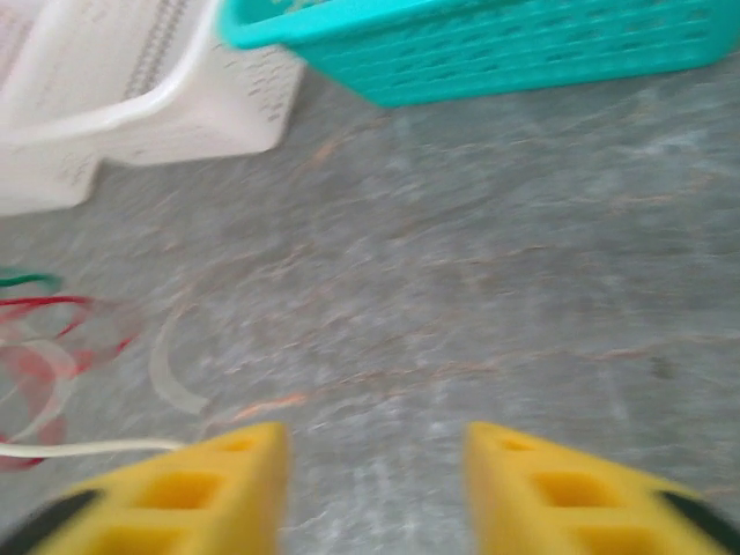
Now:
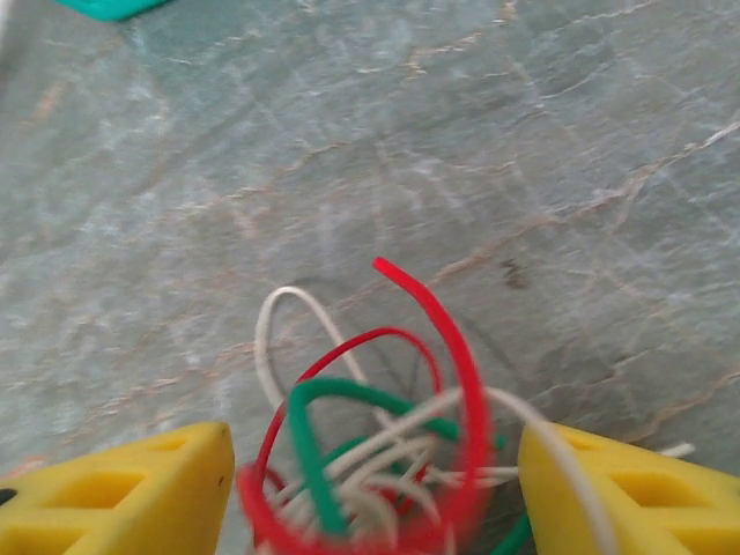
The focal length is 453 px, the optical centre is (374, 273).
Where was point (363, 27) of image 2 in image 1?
[581, 166]
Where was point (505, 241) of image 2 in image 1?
[658, 345]
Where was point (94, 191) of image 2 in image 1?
[356, 227]
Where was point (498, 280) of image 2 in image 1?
[647, 368]
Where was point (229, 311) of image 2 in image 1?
[452, 338]
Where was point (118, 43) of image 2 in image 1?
[384, 123]
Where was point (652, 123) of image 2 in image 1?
out of view
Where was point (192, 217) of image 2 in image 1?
[431, 267]
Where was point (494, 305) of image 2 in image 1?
[641, 384]
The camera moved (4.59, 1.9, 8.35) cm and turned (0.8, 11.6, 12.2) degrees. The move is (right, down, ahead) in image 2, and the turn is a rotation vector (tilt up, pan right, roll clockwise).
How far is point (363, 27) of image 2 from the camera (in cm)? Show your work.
Same point in image 1: (581, 166)
Lens distortion: small
With the camera's turn undone = (581, 166) rotated by (-0.8, -11.6, -12.2) degrees = (454, 150)
Shift in y = 150 − 27 = 123 px
Pixels from centre = 150 − 273 = -123 px
Depth = (focal length × move down − pixels from centre × move ahead) ÷ shift = (453 × 1.9 − (-123) × 8.35) ÷ 123 = (860.7 − (-1027.05)) ÷ 123 = 1887.75 ÷ 123 = 15.3 cm
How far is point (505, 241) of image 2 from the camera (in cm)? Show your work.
Same point in image 1: (658, 345)
Lens distortion: small
With the camera's turn undone = (658, 345) rotated by (-0.8, -11.6, -12.2) degrees = (552, 297)
Shift in y = 297 − 241 = 56 px
Pixels from centre = 297 − 273 = 24 px
Depth = (focal length × move down − pixels from centre × move ahead) ÷ shift = (453 × 1.9 − 24 × 8.35) ÷ 56 = (860.7 − 200.4) ÷ 56 = 660.3 ÷ 56 = 11.8 cm
